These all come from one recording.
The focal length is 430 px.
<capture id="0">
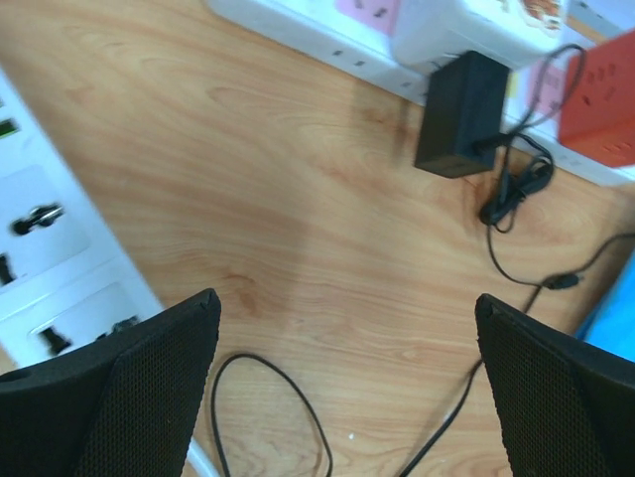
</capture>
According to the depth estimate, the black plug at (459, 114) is 182 mm from the camera.
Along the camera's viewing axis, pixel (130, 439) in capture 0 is 92 mm out.
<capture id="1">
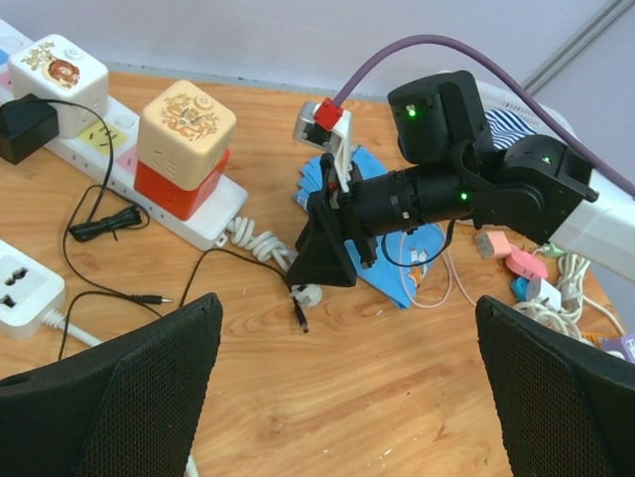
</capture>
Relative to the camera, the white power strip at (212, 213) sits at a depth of 444 mm.
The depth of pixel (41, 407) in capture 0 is 66 mm.
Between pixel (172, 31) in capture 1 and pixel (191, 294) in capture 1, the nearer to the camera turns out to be pixel (191, 294) in capture 1.
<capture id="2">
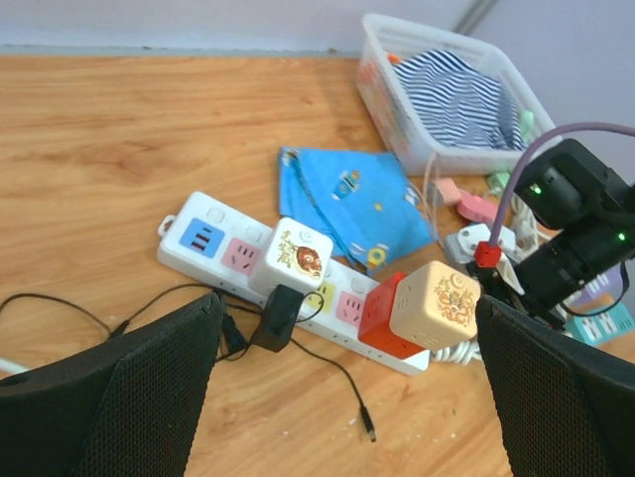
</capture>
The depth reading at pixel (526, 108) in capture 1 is 777 mm.
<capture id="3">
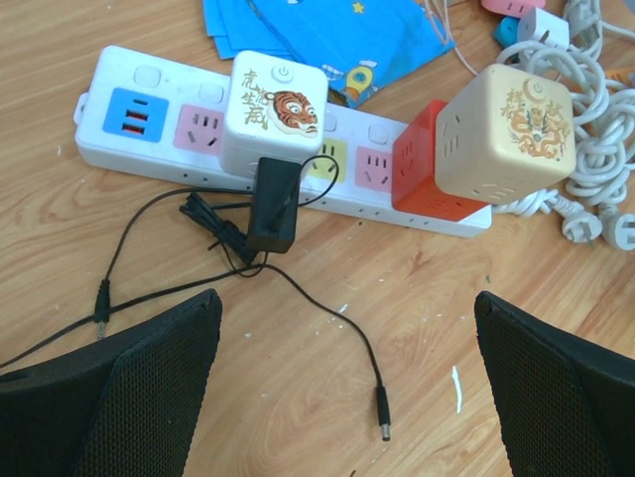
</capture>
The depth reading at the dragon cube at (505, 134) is 208 mm.
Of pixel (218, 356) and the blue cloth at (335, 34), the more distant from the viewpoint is the blue cloth at (335, 34).
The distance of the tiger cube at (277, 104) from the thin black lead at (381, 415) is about 210 mm.
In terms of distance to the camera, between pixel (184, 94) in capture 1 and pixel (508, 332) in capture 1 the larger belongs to pixel (184, 94) in capture 1.
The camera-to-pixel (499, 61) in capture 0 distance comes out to 186 mm.
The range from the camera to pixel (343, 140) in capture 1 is 366 mm.
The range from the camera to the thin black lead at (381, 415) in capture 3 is 286 mm.
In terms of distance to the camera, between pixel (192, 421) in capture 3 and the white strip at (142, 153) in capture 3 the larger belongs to the white strip at (142, 153) in capture 3.
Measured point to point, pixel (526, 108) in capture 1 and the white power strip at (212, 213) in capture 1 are 637 mm apart.
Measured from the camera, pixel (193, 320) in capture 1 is 124 mm away.
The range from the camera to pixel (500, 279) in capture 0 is 271 mm.
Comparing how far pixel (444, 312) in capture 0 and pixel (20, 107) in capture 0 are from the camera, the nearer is pixel (20, 107) in capture 0.
